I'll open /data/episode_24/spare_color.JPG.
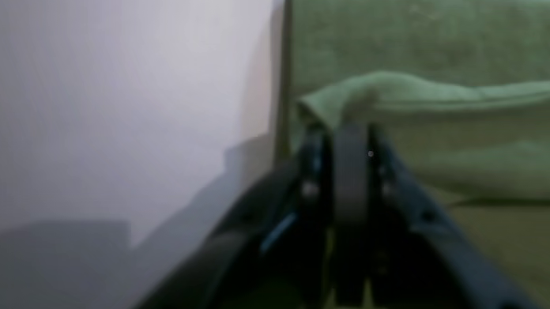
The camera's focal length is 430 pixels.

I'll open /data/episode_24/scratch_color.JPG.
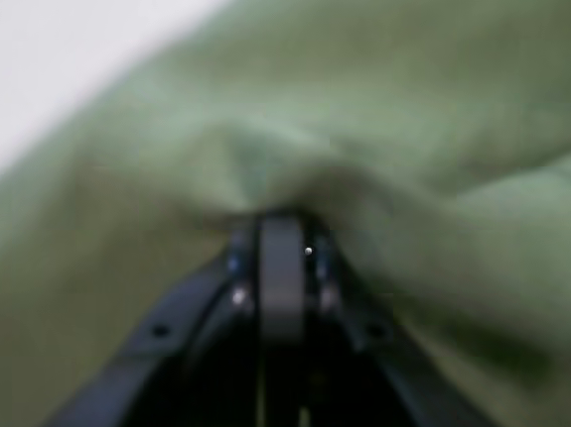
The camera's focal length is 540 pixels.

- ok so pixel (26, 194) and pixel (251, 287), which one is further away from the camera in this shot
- Pixel (26, 194).
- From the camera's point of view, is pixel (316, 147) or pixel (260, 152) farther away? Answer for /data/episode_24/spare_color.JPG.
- Pixel (260, 152).
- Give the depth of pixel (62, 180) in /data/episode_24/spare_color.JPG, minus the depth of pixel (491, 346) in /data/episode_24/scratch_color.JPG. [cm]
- 5.7 cm.
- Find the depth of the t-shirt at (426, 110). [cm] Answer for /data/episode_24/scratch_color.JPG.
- 13.5 cm.
